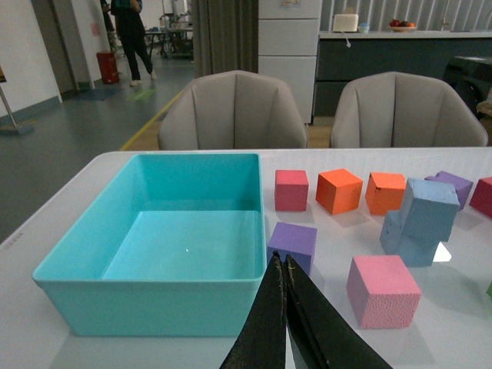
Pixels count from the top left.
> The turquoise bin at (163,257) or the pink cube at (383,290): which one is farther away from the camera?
The turquoise bin.
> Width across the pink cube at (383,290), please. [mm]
86 mm.
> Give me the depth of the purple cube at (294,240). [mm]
413 mm.
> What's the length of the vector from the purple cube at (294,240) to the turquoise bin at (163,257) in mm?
210 mm.
